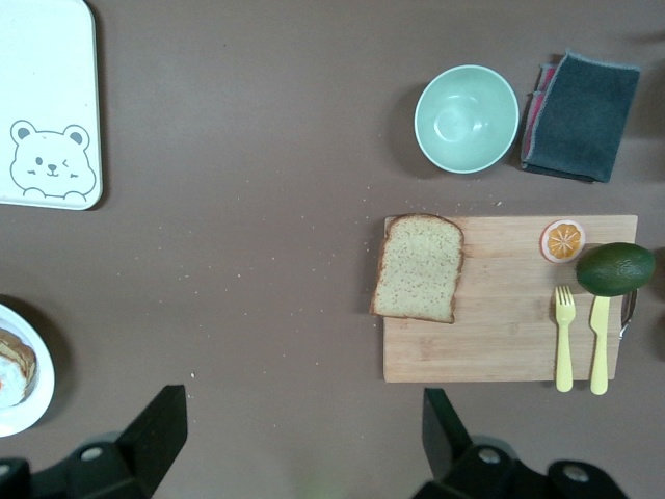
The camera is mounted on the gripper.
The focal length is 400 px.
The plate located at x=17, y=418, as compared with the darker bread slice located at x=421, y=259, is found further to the left in the image.
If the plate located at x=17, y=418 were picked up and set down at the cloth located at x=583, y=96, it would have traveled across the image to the right.
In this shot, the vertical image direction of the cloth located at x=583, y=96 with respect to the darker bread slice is up.
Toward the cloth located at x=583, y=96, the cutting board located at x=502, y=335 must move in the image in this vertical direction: up.
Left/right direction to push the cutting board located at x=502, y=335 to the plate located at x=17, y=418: left.
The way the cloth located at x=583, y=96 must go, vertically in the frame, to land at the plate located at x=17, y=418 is down.
